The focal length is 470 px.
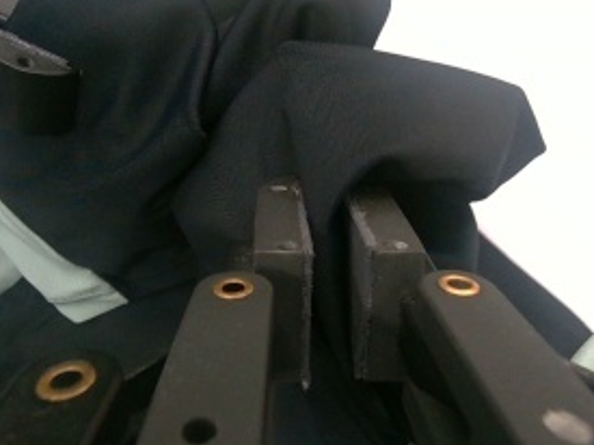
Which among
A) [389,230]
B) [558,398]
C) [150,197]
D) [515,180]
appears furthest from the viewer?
[515,180]

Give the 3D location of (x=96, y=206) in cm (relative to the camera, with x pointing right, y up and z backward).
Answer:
(-5.9, 0.5, -13.6)

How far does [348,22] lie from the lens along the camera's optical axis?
114mm

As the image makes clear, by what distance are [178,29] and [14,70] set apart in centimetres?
4.0

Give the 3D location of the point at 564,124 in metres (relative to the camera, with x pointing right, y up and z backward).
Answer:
(0.117, 0.043, -0.208)

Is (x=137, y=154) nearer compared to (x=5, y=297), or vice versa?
(x=137, y=154)

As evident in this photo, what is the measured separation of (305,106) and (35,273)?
0.126 metres

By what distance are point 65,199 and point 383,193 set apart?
0.307ft

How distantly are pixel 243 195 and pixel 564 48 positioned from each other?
19.6 centimetres

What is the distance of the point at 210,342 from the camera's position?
2.41 inches

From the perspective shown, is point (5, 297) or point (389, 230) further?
point (5, 297)

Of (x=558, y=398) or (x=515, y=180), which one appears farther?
(x=515, y=180)

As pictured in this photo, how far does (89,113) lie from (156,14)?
0.031 m

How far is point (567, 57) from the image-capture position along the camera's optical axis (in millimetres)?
225

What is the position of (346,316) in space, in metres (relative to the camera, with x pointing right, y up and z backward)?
(0.010, -0.020, -0.098)

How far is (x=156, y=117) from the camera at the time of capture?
117mm

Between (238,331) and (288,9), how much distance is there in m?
0.077

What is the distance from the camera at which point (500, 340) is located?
0.200 ft

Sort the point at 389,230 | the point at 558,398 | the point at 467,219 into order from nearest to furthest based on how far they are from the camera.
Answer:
the point at 558,398 < the point at 389,230 < the point at 467,219

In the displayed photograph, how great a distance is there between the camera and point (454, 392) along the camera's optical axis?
0.060 meters

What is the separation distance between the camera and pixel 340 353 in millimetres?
98

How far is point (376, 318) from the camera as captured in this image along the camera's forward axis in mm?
82

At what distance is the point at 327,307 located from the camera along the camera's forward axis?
98 mm
